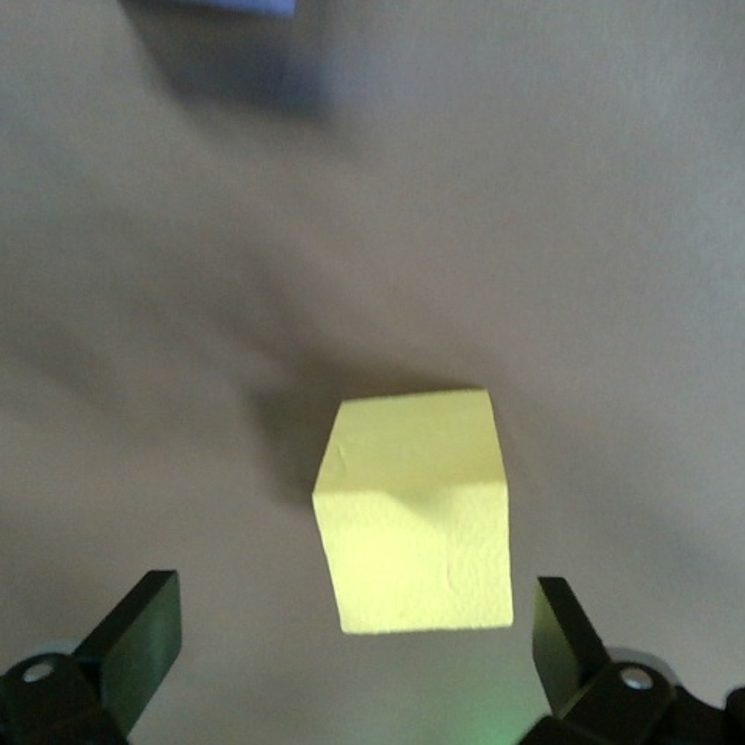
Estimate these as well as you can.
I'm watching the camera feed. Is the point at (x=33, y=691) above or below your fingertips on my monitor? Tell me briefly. The point at (x=33, y=691) appears below the fingertips in the 2D image.
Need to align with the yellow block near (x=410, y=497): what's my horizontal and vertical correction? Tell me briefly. Just 0.014 m to the right and 0.028 m up.
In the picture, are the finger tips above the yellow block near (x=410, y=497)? No.
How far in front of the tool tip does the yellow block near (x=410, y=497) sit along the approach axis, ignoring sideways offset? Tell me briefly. The yellow block near (x=410, y=497): 0.009 m.
